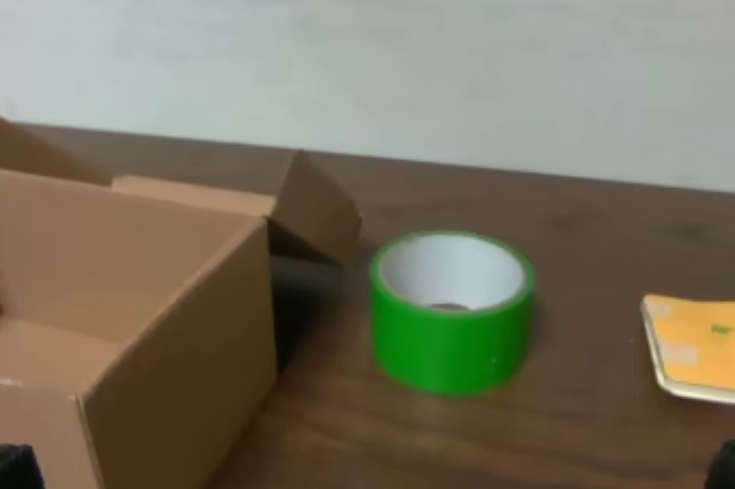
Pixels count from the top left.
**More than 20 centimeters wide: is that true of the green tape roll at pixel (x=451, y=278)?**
No

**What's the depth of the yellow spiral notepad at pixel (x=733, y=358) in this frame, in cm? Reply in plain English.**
The yellow spiral notepad at pixel (x=733, y=358) has a depth from the camera of 36.1 centimeters.

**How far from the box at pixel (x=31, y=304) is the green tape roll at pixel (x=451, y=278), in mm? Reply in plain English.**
The straight-line distance between the green tape roll at pixel (x=451, y=278) and the box at pixel (x=31, y=304) is 249 millimeters.

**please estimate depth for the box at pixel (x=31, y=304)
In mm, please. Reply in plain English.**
The depth of the box at pixel (x=31, y=304) is 409 millimeters.

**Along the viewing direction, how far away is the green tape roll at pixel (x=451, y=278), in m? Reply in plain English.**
The green tape roll at pixel (x=451, y=278) sits 0.421 meters from the camera.

